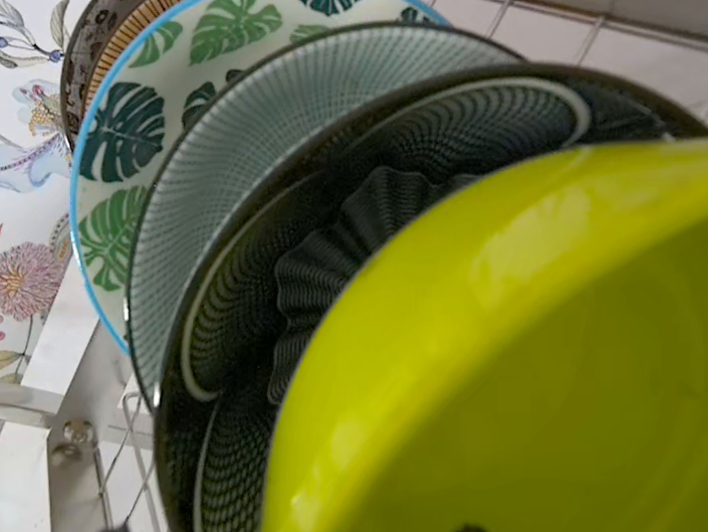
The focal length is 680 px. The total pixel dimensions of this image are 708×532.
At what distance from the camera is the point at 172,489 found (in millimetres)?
110

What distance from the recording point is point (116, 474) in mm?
353

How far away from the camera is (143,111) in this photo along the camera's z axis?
6.47 inches

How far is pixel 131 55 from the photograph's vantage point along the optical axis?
0.520 feet

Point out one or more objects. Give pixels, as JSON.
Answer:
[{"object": "lime green bowl", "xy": [695, 446]}]

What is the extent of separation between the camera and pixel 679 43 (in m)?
0.198

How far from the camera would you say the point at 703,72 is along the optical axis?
190 mm

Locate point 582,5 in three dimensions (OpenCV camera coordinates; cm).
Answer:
(7.7, -8.4, 23.2)

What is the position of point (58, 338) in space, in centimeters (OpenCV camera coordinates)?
(-30.5, 6.7, 67.3)

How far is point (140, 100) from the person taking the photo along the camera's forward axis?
0.163 metres

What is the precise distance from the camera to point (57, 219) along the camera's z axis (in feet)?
2.488
